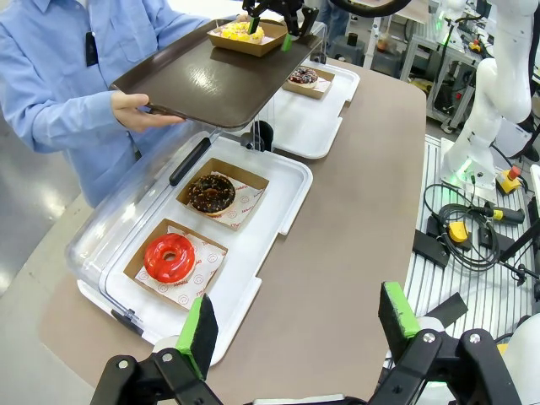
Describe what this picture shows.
A person in a light blue shirt holds a dark tray with a boxed donut over a table where more boxed donuts sit on white trays, with robot grippers in view and a robot arm to the right.

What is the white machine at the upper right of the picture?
It is a white robot arm.

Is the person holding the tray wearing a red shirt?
No, the shirt is light blue.

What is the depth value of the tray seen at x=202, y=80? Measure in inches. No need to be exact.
20

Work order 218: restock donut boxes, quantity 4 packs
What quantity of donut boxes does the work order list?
The work order lists 4 packs of donut boxes.

